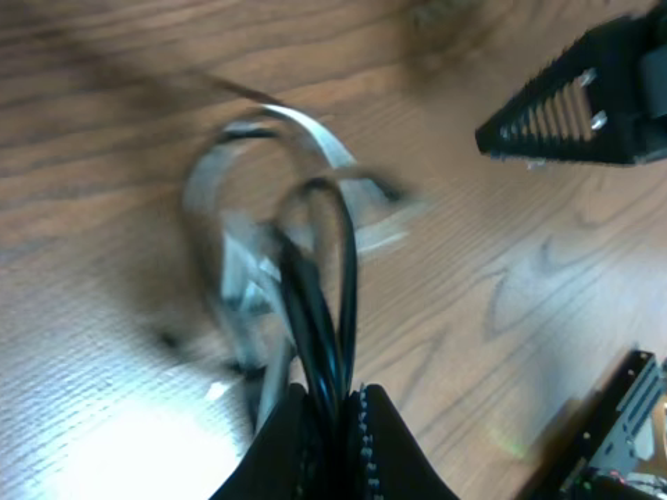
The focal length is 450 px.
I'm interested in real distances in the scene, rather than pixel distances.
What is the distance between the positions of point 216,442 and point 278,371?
0.052 m

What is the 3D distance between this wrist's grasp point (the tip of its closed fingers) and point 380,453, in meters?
0.031

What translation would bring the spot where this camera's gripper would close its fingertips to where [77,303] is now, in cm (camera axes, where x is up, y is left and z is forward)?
(0.8, 12.2, 12.0)

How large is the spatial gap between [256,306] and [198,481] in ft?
0.332

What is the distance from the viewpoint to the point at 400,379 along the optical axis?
0.329 m

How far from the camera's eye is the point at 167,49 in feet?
0.773

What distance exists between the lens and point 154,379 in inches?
9.27

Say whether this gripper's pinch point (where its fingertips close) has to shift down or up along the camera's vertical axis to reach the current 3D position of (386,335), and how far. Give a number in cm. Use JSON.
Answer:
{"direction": "down", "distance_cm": 2.7}

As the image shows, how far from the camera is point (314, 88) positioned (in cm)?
28.5

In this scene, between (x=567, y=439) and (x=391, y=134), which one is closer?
(x=391, y=134)

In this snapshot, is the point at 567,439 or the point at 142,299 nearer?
the point at 142,299

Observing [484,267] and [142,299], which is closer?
[142,299]

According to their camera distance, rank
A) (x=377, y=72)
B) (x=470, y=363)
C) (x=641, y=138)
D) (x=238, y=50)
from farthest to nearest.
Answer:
(x=470, y=363)
(x=377, y=72)
(x=238, y=50)
(x=641, y=138)

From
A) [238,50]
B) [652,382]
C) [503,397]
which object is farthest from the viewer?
[652,382]

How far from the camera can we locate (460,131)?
36.0cm

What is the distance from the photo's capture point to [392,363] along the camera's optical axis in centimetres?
32.5

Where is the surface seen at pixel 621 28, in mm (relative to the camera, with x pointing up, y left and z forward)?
(101, -132, 203)

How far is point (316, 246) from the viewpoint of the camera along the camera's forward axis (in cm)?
28.5

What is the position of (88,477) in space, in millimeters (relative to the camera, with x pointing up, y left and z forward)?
(-111, 120, 219)

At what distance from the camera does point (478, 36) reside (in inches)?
14.52

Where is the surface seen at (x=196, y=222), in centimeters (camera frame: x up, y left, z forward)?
(1.5, 7.4, 24.6)

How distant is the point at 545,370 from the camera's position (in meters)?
0.433

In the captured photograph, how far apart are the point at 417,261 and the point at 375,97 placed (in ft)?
0.398

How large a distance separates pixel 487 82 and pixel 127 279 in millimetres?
316

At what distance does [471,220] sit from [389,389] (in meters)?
0.151

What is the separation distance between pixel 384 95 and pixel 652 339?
49.8cm

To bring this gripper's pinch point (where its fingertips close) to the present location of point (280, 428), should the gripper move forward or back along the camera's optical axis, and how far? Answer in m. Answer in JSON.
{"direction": "back", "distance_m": 0.023}
